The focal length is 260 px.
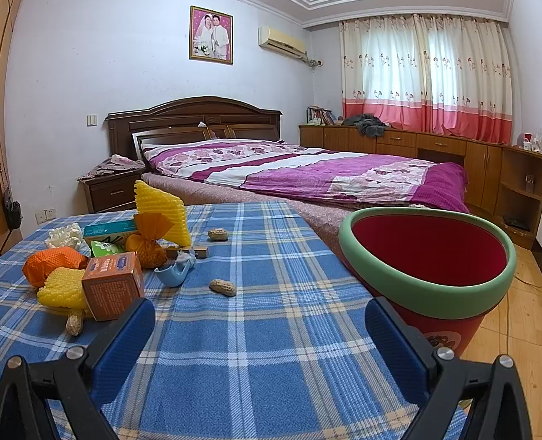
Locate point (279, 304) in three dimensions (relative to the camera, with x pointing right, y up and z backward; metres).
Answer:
(0.008, -0.074, -0.214)

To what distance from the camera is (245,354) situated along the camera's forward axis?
0.523 ft

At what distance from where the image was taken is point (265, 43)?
8.577ft

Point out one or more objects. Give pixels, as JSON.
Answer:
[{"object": "purple cover", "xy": [300, 171]}]

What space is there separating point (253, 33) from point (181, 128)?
1647 mm

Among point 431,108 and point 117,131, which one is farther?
point 431,108

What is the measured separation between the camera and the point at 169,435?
0.303ft

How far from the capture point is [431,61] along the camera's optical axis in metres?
2.252

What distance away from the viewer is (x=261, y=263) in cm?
28.7

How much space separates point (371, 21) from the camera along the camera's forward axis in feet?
8.387

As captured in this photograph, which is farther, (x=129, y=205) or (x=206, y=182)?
(x=129, y=205)

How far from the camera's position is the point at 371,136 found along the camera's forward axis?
2.843 metres

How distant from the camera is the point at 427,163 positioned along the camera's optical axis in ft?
5.456

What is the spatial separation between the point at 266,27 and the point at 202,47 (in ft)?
3.304

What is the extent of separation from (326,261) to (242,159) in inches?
67.79

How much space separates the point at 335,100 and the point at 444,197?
3.330 metres

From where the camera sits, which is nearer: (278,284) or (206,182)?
(278,284)

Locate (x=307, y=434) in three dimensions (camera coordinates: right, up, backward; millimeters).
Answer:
(21, -113, -98)
